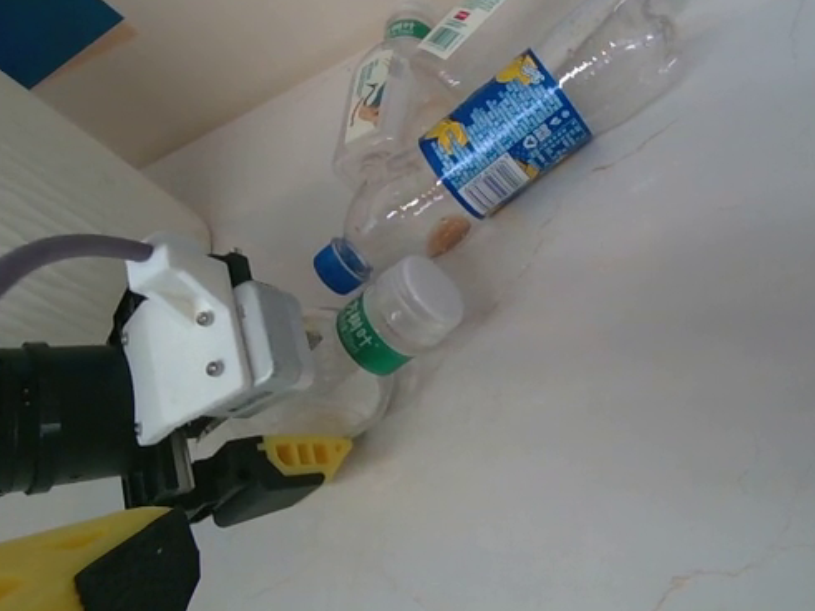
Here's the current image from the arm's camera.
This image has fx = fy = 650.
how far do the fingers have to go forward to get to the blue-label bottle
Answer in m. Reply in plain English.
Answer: The axial distance from the jaws to the blue-label bottle is 0.266 m.
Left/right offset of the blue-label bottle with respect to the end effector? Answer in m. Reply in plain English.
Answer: The left/right displacement of the blue-label bottle relative to the tool tip is 0.002 m to the left.
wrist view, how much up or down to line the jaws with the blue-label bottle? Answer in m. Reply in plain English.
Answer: For the arm to point straight at the blue-label bottle, its up/down shift in the gripper's own frame is 0.002 m up.
